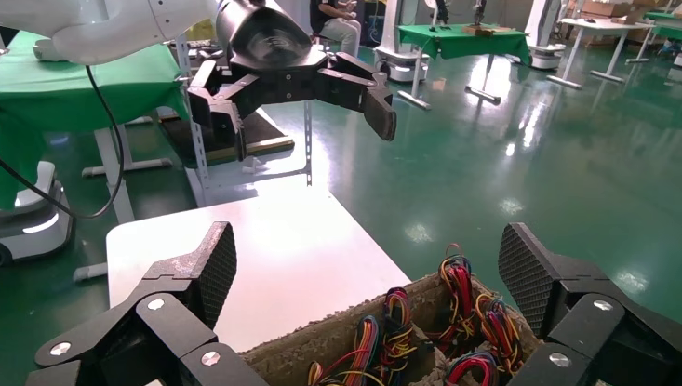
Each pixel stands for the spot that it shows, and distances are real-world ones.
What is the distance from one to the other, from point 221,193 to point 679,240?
233.1 cm

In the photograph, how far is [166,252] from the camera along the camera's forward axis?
889 mm

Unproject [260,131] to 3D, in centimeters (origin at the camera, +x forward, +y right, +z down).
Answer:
(197.7, -38.8, -29.5)

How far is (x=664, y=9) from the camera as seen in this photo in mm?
5907

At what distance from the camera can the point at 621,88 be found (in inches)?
171.28

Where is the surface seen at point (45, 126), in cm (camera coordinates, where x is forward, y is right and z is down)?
(123.5, -90.3, -20.4)

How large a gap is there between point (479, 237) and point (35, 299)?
6.523ft

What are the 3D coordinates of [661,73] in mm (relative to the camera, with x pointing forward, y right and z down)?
(5034, 3965, -1481)

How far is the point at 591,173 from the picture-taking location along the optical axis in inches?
106.73

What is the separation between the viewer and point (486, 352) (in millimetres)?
407

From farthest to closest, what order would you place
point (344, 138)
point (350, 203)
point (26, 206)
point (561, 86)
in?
point (561, 86) > point (344, 138) > point (350, 203) > point (26, 206)

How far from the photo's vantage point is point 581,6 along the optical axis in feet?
16.670

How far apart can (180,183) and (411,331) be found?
6.968 feet

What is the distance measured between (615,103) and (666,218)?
2.070 meters

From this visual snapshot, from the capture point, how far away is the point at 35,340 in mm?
1389

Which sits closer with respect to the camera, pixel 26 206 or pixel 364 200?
pixel 26 206

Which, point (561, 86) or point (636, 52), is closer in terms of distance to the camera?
point (561, 86)

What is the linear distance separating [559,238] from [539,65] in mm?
3730

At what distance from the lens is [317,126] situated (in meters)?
3.316

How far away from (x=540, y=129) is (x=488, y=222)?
5.017 feet

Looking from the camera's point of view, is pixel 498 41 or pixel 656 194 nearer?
pixel 656 194

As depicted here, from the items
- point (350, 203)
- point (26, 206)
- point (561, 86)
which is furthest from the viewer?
point (561, 86)

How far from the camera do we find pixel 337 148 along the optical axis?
9.753ft
